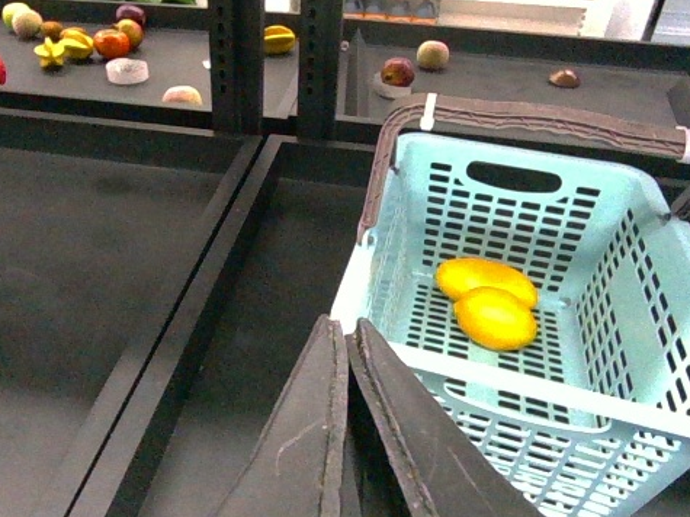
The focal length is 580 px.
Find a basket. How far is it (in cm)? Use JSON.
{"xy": [634, 379], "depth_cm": 50.4}
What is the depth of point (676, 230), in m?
0.51
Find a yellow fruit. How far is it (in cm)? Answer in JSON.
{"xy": [496, 320], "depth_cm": 62.0}
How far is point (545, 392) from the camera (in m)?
0.36
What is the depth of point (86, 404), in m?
0.57
